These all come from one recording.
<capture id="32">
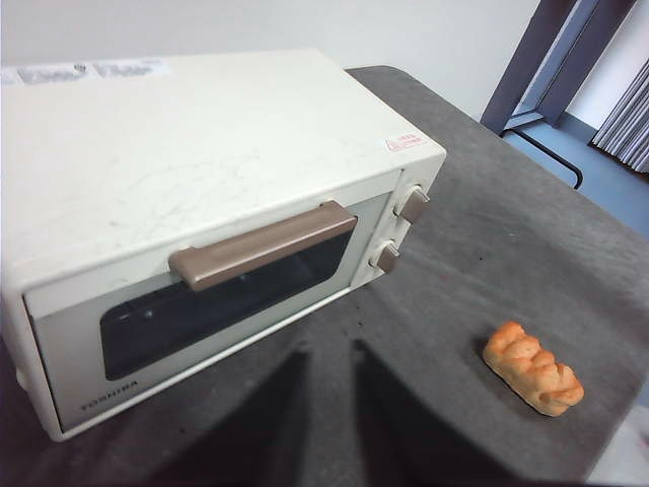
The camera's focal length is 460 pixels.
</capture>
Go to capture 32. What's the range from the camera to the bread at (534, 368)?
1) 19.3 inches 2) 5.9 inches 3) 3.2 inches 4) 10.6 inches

1

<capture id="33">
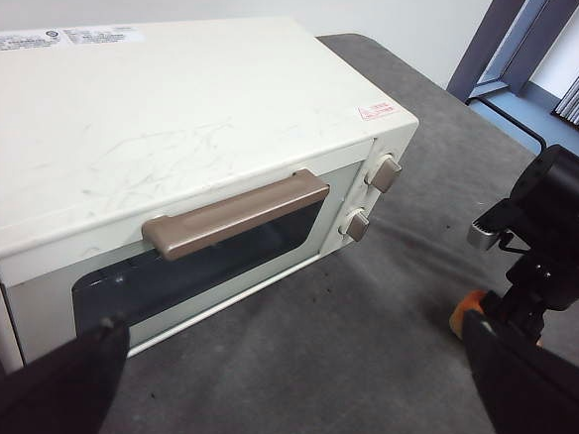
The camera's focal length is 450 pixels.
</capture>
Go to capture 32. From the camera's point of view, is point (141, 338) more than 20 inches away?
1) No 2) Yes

1

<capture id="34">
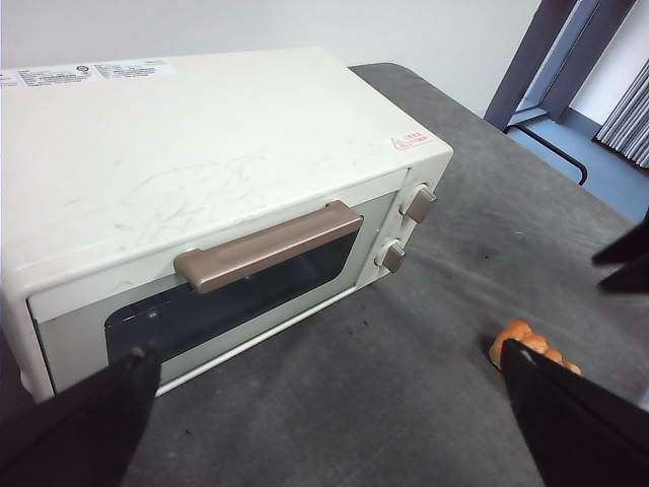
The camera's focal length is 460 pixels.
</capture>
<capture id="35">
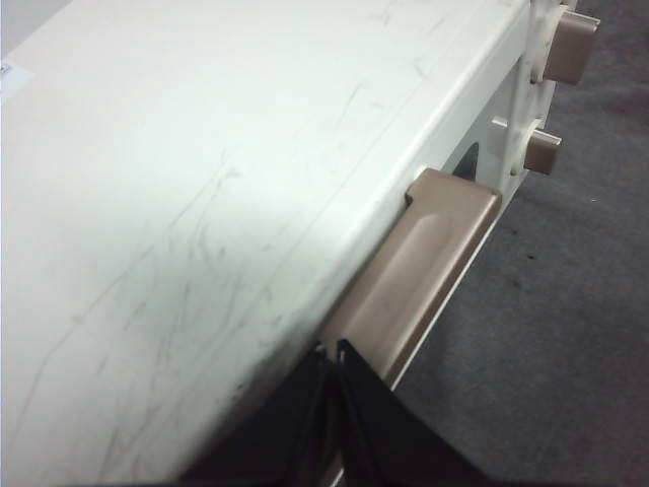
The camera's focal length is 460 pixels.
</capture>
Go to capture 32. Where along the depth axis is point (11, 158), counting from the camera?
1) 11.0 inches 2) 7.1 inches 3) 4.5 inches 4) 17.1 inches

1

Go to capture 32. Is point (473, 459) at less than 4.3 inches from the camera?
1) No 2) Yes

2

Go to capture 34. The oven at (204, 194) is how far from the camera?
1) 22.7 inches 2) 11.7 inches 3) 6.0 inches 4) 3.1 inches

2

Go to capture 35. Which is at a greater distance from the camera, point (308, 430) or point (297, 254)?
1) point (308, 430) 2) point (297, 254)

2

